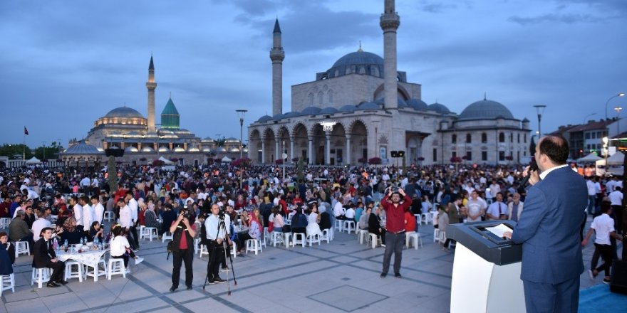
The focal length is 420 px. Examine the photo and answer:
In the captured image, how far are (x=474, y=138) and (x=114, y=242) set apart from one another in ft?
166

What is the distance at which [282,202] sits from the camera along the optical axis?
12.3 m

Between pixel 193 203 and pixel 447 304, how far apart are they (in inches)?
315

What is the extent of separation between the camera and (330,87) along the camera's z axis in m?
54.0

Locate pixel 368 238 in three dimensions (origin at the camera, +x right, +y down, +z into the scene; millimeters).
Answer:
(1386, 2065, 10531)

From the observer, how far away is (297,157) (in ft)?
165

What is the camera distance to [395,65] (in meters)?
42.4

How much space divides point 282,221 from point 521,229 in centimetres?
825

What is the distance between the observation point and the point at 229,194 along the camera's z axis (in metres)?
13.4

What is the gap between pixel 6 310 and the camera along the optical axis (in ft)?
19.9

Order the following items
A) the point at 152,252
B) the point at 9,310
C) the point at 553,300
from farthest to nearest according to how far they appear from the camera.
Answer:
the point at 152,252 → the point at 9,310 → the point at 553,300

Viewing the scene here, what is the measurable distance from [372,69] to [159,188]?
4500cm

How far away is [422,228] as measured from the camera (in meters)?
13.1

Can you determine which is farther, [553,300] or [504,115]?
[504,115]

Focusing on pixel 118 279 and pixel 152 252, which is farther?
pixel 152 252

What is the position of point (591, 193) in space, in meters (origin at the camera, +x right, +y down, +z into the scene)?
(9.39, 1.27, 14.20)

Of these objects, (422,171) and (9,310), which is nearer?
(9,310)

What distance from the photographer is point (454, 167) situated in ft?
137

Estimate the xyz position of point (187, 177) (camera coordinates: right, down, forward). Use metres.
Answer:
(-6.94, 1.15, 23.03)

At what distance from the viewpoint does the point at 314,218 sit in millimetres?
10469

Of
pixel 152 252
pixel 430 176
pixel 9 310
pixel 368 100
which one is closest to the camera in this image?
pixel 9 310

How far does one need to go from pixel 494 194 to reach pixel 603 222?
8.66 meters

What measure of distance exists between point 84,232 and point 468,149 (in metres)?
49.4
